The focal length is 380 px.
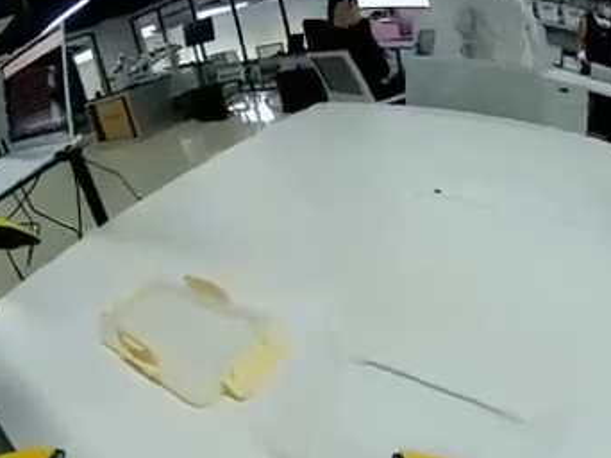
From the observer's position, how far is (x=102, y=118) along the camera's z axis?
4224mm

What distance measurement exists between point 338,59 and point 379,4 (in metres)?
1.083

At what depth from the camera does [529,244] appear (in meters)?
0.418

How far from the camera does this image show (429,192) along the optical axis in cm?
56.0

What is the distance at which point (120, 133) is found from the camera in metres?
4.249

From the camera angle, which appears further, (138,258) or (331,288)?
(138,258)

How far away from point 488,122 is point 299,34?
14.460 ft

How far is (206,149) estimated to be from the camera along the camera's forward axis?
3.382 meters

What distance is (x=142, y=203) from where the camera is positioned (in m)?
0.655

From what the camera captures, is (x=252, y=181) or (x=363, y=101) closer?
(x=252, y=181)

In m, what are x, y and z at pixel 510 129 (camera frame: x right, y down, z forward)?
(0.541, -0.264, 0.853)

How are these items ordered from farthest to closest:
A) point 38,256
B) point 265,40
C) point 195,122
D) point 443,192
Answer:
point 265,40 > point 195,122 > point 38,256 > point 443,192

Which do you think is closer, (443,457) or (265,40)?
(443,457)

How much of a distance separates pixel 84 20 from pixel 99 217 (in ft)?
17.994

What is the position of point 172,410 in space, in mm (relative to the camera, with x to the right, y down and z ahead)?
(-103, 146, 264)

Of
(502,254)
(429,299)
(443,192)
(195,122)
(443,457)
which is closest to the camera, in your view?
(443,457)

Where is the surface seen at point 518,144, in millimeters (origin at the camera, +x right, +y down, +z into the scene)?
(498, -203, 752)

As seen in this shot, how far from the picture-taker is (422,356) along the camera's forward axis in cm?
29.4

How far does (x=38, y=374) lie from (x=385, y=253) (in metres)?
0.409

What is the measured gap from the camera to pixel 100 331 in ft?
1.152

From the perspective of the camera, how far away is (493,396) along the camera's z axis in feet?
0.820

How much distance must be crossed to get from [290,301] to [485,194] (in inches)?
14.43

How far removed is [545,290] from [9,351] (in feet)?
2.018
